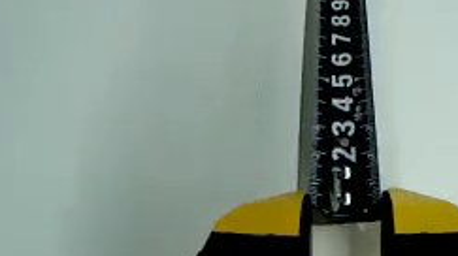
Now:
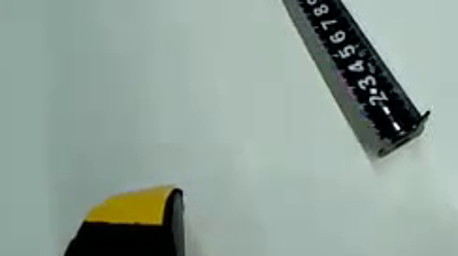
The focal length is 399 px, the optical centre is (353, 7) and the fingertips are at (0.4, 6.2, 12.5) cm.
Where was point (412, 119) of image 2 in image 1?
[368, 199]
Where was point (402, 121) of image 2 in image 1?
[356, 196]
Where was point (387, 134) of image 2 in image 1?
[326, 204]
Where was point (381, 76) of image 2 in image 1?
[364, 128]
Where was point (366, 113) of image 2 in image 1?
[318, 166]
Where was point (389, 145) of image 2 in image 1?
[326, 215]
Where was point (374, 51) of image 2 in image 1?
[370, 95]
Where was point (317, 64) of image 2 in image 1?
[303, 80]
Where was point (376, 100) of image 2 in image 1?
[340, 155]
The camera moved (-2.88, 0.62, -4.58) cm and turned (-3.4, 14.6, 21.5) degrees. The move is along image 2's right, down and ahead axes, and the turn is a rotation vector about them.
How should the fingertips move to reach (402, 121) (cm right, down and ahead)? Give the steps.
In image 1: (356, 196)
Lens distortion: noticeable, but triangulation still works here
Corrected for the turn = (356, 196) rotated by (3.4, -14.6, -21.5) degrees = (321, 174)
Parallax in x = 321 - 402 = -81 px
Pixels from centre = 321 - 353 = -32 px
Depth = (focal length * move right - pixels from centre * move ahead) / parallax = (399 * (-2.88) - (-32) * (-4.58)) / (-81) = (-1149.12 - 146.56) / (-81) = -1295.68 / (-81) = 16.0 cm
Right of the camera = (x - centre x) * depth / focal length = (402 - 353) * 16.0 / 399 = 2.0 cm
Down from the camera = (y - centre y) * depth / focal length = (121 - 7) * 16.0 / 399 = 4.6 cm
Offset = (right, down, depth) - fingertips = (2.0, 4.6, 16.0) - (0.4, 6.2, 12.5) = (1.6, -1.6, 3.5) cm
Between the fingers? no
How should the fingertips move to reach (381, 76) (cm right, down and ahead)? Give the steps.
In image 1: (364, 128)
Lens distortion: small
Corrected for the turn = (364, 128) rotated by (3.4, -14.6, -21.5) degrees = (304, 111)
Parallax in x = 304 - 381 = -77 px
Pixels from centre = 304 - 353 = -49 px
Depth = (focal length * move right - pixels from centre * move ahead) / parallax = (399 * (-2.88) - (-49) * (-4.58)) / (-77) = (-1149.12 - 224.42) / (-77) = -1373.54 / (-77) = 17.8 cm
Right of the camera = (x - centre x) * depth / focal length = (381 - 353) * 17.8 / 399 = 1.2 cm
Down from the camera = (y - centre y) * depth / focal length = (76 - 7) * 17.8 / 399 = 3.1 cm
Offset = (right, down, depth) - fingertips = (1.2, 3.1, 17.8) - (0.4, 6.2, 12.5) = (0.8, -3.1, 5.3) cm
Between the fingers? no
